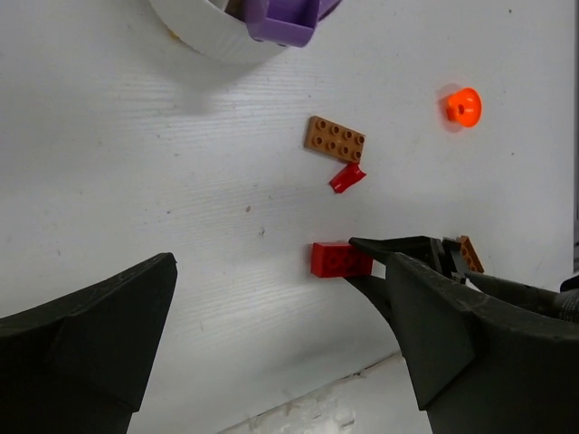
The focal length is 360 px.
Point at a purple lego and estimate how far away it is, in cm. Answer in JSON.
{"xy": [280, 22], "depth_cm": 19.2}
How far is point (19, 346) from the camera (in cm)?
6.7
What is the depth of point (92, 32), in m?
0.26
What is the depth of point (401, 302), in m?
0.13
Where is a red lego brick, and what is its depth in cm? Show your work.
Location: (335, 259)
Edges: (341, 242), (341, 277)
Apparent size = 277 - 242 = 35 px
Physical size ≈ 3.5 cm
Depth = focal length · physical size / apparent size = 360 · 3.5 / 35 = 36.0 cm
